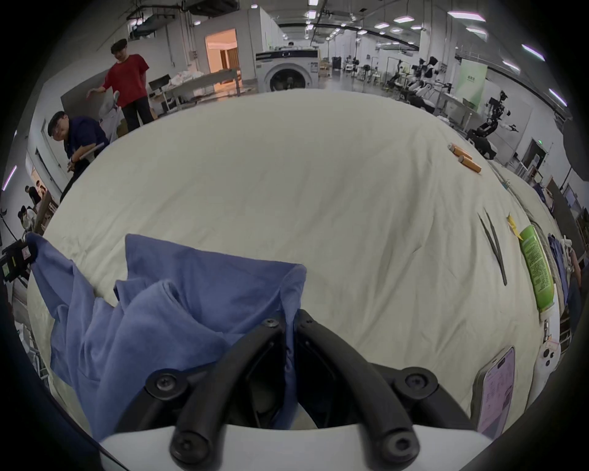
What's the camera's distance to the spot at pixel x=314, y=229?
6.4 in
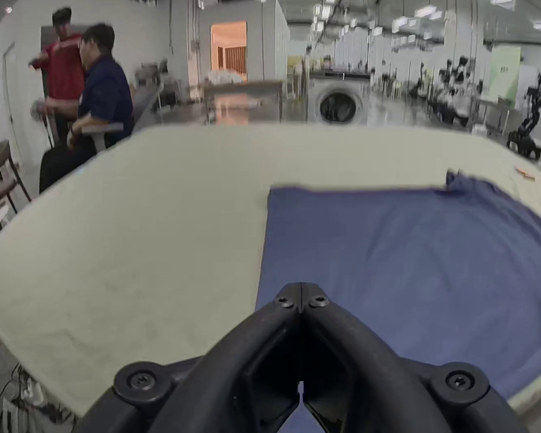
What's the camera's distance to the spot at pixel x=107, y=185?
22.7 in
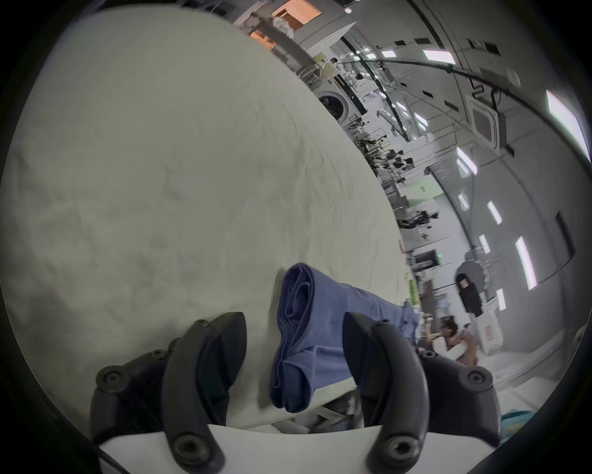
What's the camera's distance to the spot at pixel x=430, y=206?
167.0 in
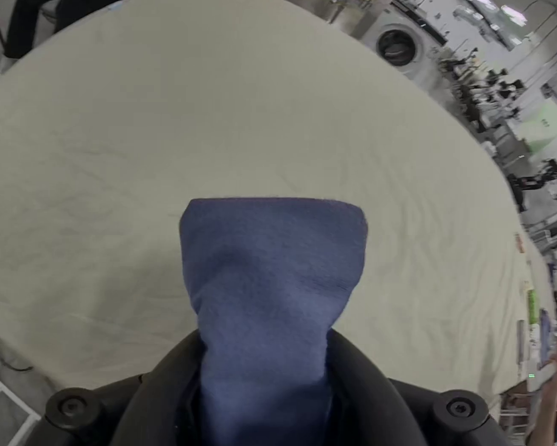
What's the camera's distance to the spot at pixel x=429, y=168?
21.6 in
